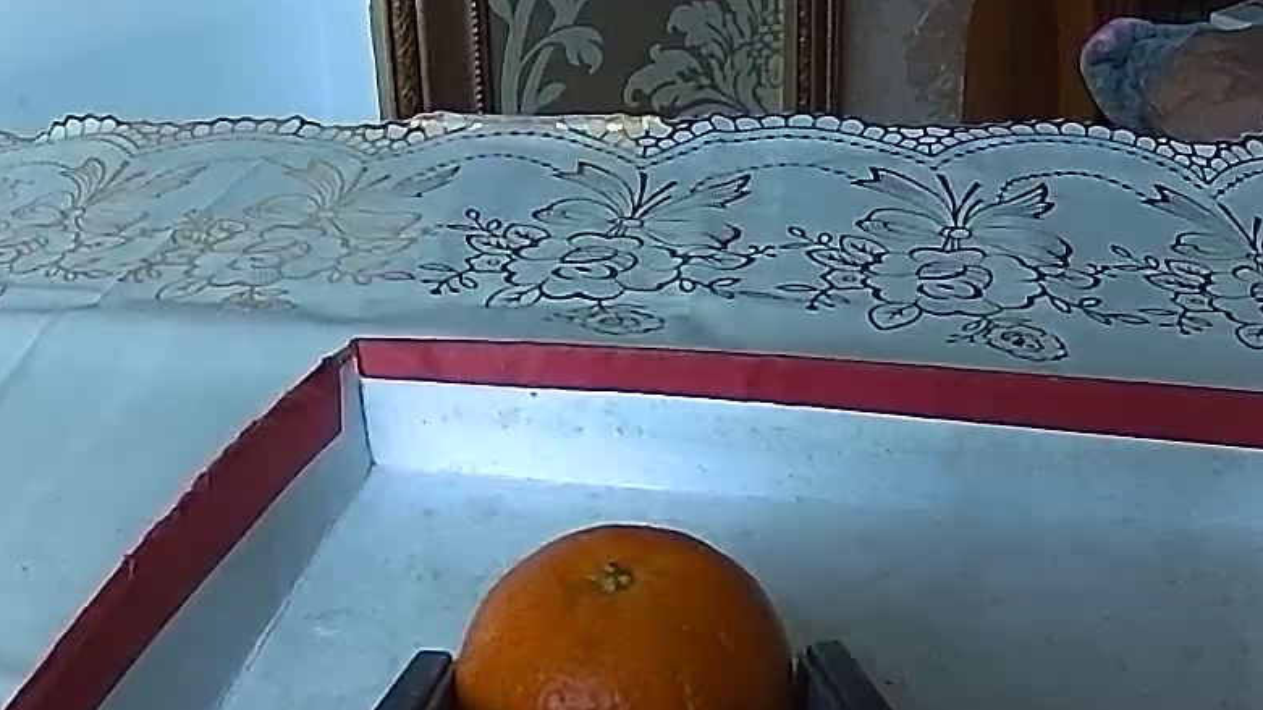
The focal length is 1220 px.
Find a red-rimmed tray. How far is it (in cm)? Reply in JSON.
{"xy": [969, 401], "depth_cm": 26.4}
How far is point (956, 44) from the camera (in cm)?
114.9
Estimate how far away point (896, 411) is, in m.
0.267
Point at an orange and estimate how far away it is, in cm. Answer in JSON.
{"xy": [625, 681], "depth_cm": 13.1}
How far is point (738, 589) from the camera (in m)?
0.143
